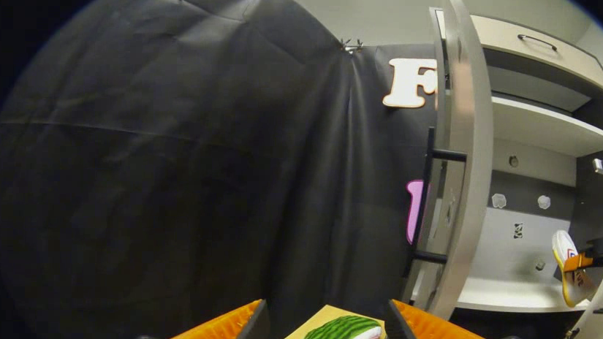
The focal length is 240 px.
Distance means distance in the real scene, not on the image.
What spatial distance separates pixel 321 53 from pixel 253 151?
0.54 m

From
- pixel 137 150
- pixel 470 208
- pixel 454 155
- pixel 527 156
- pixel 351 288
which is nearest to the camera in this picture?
pixel 470 208

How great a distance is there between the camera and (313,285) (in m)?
0.73

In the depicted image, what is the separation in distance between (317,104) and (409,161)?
39.9 centimetres

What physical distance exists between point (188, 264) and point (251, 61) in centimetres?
57.2

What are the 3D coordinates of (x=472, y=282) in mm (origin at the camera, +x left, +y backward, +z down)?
(-400, -378, 290)

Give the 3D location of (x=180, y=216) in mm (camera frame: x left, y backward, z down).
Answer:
(252, -425, 99)

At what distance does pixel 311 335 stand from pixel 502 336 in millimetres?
573

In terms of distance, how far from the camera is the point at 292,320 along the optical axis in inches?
26.65

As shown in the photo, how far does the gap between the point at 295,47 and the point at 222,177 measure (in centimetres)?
53.1

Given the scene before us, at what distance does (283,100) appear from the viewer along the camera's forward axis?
66.8cm

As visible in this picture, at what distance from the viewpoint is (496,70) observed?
38.3 centimetres

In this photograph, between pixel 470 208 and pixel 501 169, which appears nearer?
pixel 470 208

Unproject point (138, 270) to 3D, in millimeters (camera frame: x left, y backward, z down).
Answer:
(325, -330, 200)

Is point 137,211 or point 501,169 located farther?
point 501,169

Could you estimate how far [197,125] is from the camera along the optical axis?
1.481 feet

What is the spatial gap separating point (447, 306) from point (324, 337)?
532 mm

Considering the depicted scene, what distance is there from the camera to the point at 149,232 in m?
0.36

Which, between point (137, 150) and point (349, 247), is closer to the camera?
point (137, 150)

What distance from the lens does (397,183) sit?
2.466ft

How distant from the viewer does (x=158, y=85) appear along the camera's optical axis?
364mm

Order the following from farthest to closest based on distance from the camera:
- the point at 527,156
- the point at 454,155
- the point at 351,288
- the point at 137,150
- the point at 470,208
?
the point at 351,288 → the point at 527,156 → the point at 137,150 → the point at 454,155 → the point at 470,208

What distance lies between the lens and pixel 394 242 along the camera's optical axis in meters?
0.71
